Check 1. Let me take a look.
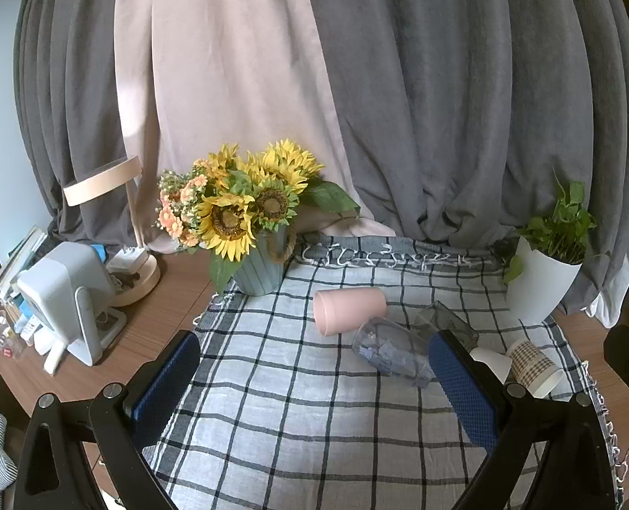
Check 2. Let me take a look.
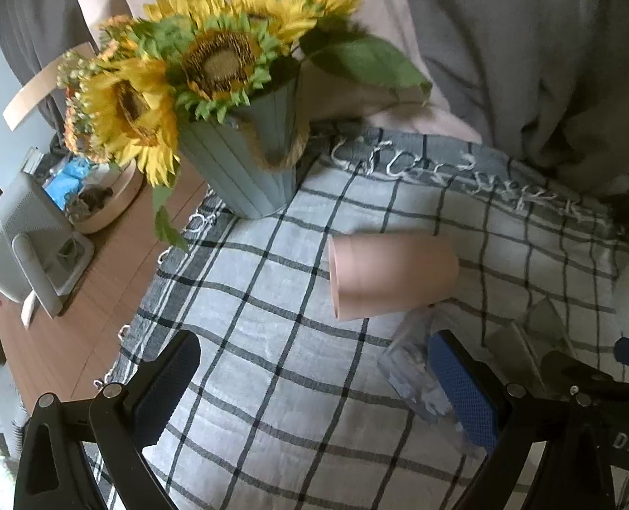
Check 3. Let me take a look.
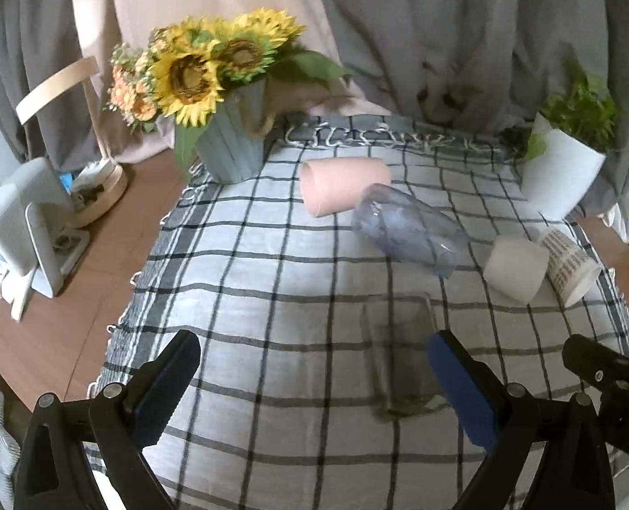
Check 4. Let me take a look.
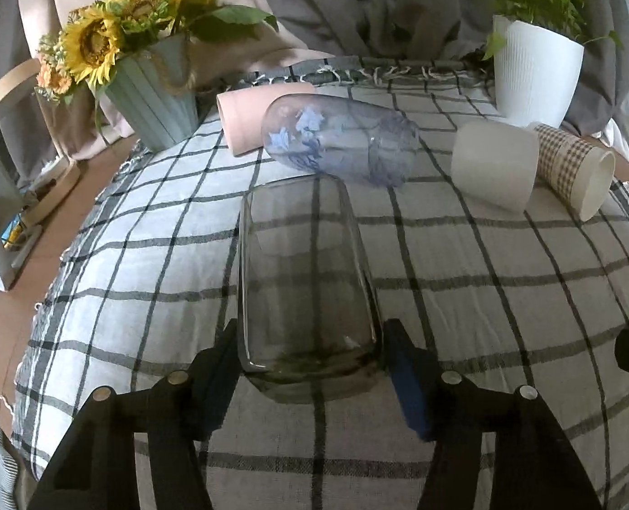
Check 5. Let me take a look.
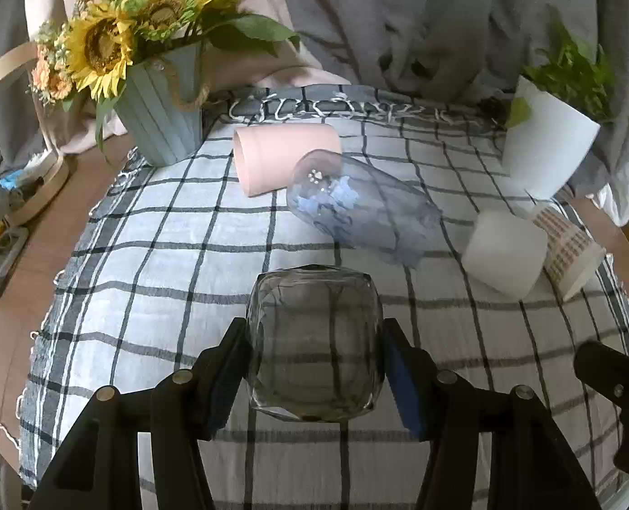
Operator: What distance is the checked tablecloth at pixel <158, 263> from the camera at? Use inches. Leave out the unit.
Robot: 9.2
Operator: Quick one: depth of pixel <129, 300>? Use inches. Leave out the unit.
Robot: 8.2
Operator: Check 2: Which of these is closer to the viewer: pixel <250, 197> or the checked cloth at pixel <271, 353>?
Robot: checked cloth at pixel <271, 353>
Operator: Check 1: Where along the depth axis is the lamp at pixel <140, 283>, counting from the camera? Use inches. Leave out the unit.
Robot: 20.4
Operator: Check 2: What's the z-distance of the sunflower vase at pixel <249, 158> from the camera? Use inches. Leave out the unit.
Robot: 9.6
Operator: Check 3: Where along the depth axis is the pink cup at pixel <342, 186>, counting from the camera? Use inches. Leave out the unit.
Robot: 12.8
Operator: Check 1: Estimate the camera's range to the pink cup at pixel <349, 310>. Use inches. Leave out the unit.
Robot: 16.2
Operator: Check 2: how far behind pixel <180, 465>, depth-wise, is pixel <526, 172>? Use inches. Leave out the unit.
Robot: 3.9
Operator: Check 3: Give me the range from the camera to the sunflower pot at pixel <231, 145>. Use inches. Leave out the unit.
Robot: 14.5
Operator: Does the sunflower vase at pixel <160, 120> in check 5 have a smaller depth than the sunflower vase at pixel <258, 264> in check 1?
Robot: Yes.
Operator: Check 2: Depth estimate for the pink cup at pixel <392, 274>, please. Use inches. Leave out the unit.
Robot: 8.1
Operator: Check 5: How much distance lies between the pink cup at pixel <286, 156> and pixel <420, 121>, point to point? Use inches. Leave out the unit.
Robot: 11.3
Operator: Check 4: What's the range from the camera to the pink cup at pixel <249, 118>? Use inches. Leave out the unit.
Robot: 9.8
